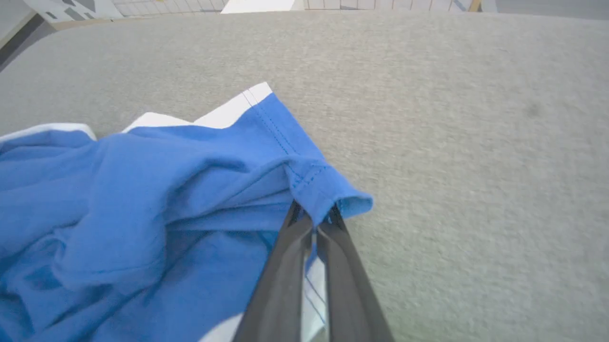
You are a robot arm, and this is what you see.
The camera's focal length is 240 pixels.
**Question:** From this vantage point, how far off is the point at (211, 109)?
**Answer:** 18.5 centimeters

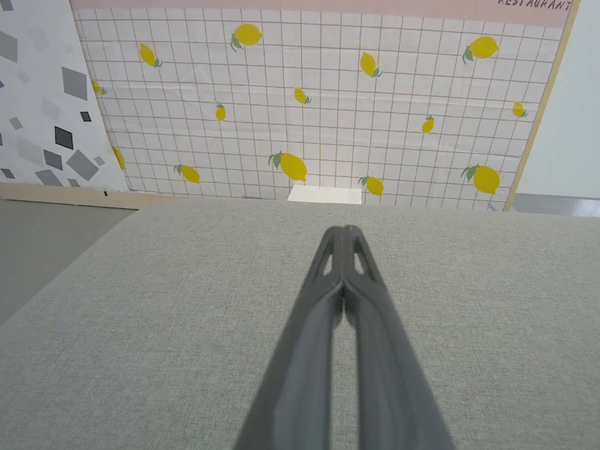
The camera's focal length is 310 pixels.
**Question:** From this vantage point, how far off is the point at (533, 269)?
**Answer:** 29.4 centimeters

